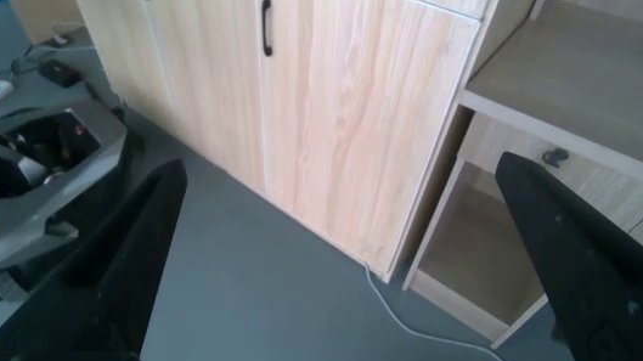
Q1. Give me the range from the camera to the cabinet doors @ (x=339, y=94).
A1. 814mm

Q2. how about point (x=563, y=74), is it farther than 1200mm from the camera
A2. no

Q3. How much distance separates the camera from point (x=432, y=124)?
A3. 731mm

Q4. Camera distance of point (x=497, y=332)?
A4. 1030mm

